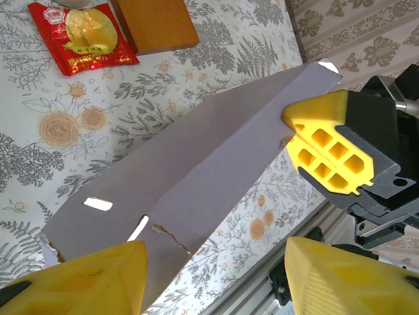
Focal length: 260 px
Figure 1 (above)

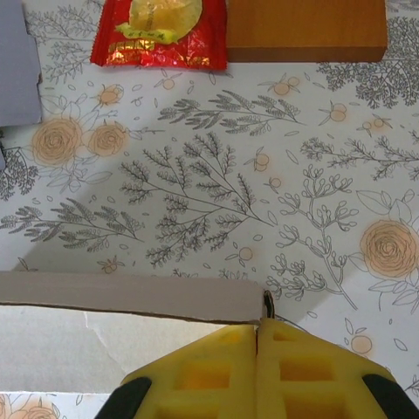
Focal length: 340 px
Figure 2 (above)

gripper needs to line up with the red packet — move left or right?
Left.

